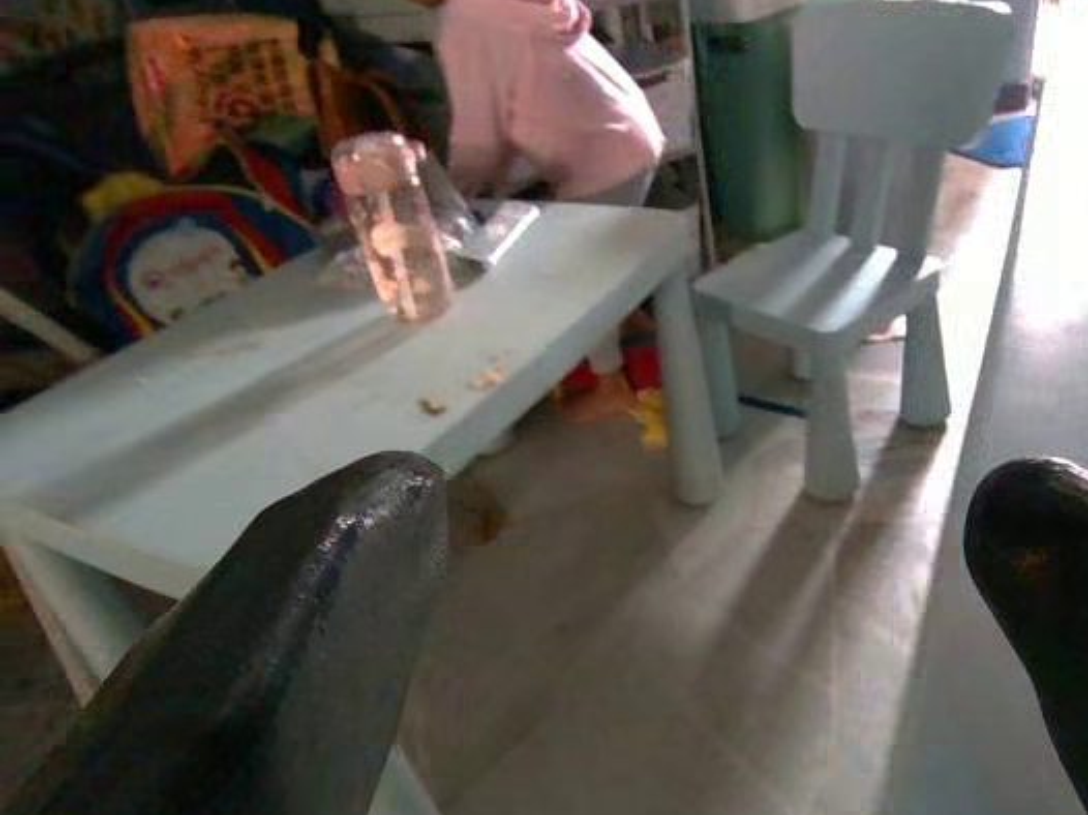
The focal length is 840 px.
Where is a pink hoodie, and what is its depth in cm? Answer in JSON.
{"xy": [540, 94], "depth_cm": 113.3}
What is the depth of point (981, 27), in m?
1.017
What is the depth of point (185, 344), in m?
0.904
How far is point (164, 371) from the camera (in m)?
0.864
